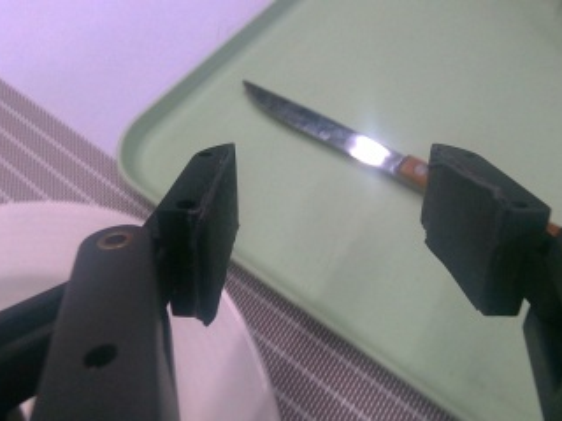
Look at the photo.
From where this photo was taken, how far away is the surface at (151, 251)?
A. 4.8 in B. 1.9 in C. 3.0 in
C.
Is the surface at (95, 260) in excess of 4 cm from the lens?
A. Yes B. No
A.
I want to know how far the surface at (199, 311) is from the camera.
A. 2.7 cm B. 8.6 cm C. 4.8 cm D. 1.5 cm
B.
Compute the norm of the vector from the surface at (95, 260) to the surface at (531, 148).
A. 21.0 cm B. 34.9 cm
A.
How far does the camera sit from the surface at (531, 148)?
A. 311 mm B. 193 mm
B.
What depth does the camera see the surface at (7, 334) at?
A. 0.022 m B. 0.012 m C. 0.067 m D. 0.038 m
C.
